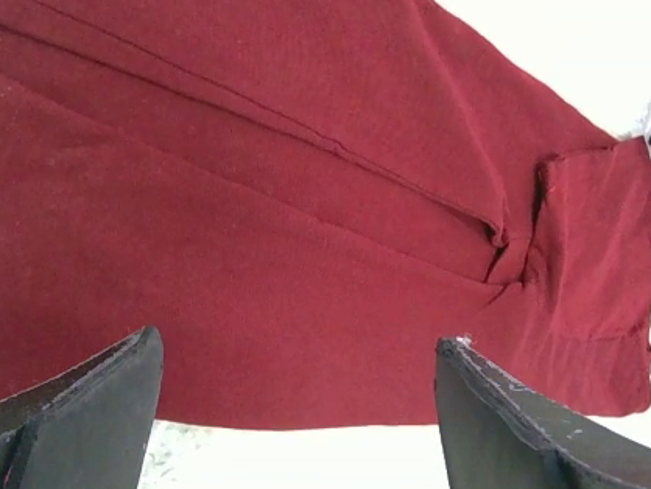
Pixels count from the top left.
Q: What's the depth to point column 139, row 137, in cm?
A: 25.5 centimetres
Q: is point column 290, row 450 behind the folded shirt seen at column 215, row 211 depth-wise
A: Yep
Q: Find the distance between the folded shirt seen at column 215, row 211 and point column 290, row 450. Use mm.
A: 141 millimetres
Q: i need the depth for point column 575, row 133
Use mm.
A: 459 millimetres
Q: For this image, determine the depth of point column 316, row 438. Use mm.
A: 340 millimetres
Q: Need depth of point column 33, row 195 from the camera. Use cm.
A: 22.9 centimetres
